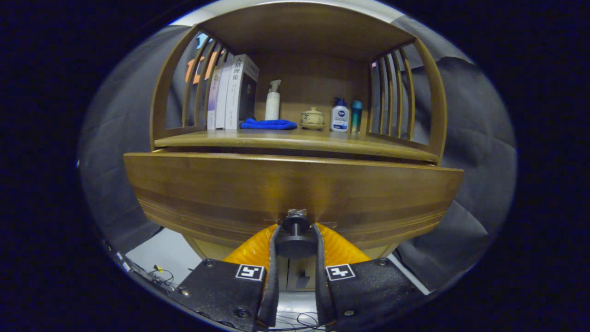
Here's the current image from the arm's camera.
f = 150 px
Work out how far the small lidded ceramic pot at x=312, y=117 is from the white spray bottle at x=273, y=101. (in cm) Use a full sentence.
The estimated distance from the white spray bottle at x=273, y=101 to the small lidded ceramic pot at x=312, y=117 is 14.7 cm.

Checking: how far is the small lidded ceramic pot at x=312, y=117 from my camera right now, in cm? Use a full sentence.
The small lidded ceramic pot at x=312, y=117 appears at a camera distance of 42.9 cm.

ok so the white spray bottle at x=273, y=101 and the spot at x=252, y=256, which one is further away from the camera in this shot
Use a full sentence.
Between the white spray bottle at x=273, y=101 and the spot at x=252, y=256, the object deeper in the scene is the white spray bottle at x=273, y=101.

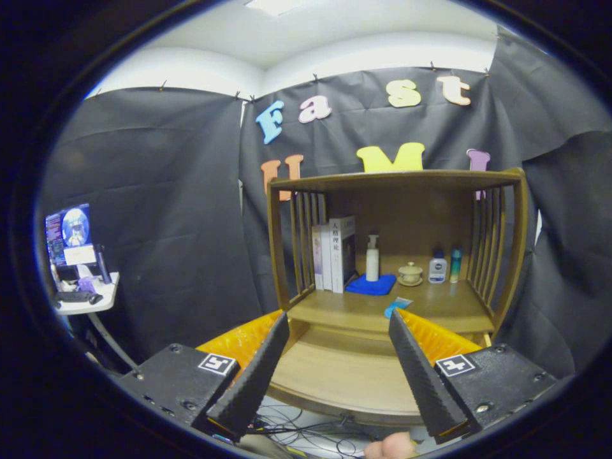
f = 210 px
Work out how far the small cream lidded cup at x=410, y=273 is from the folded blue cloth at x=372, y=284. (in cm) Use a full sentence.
The estimated distance from the folded blue cloth at x=372, y=284 to the small cream lidded cup at x=410, y=273 is 13.5 cm.

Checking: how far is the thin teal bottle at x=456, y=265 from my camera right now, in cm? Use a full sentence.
The thin teal bottle at x=456, y=265 appears at a camera distance of 55.8 cm.

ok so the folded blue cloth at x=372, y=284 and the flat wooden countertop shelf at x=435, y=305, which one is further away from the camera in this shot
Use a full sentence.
Between the folded blue cloth at x=372, y=284 and the flat wooden countertop shelf at x=435, y=305, the object deeper in the scene is the folded blue cloth.

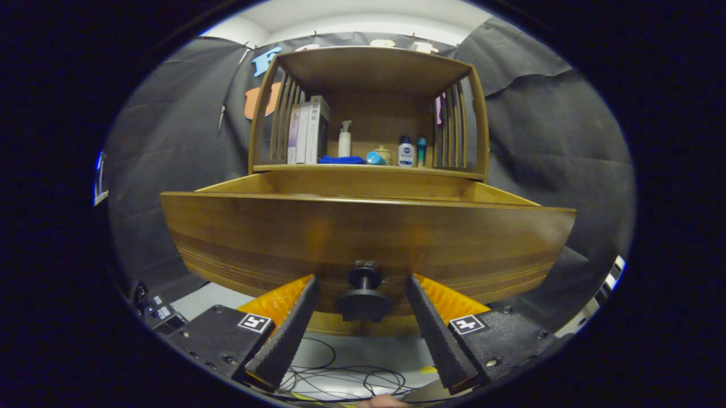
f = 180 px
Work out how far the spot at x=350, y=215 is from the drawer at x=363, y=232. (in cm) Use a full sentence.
The estimated distance from the drawer at x=363, y=232 to the spot at x=350, y=215 is 1.8 cm.

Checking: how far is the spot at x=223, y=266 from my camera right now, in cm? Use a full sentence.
The spot at x=223, y=266 appears at a camera distance of 14.8 cm.

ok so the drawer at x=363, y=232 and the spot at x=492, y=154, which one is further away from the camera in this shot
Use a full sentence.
Between the drawer at x=363, y=232 and the spot at x=492, y=154, the object deeper in the scene is the spot at x=492, y=154.

